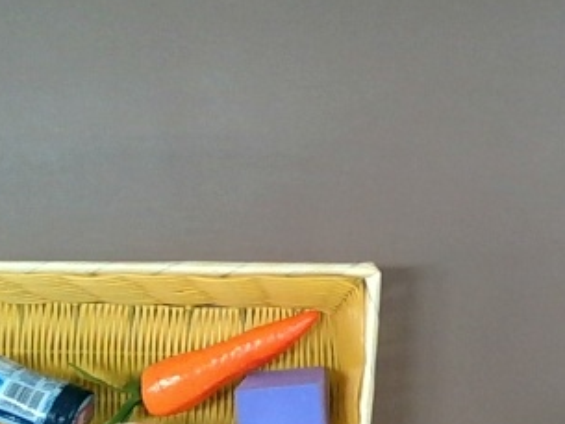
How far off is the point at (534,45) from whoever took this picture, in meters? The depth of the point at (534,45) is 0.52 meters.
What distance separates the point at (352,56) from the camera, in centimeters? The point at (352,56) is at a depth of 54 centimeters.
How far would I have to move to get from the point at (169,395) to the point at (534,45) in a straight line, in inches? The point at (534,45) lies at a distance from the point at (169,395) of about 14 inches.
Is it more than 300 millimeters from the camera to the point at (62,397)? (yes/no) yes
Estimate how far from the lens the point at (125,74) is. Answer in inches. In this image, the depth of the point at (125,74) is roughly 23 inches.
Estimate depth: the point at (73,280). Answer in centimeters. In this image, the depth of the point at (73,280) is roughly 52 centimeters.
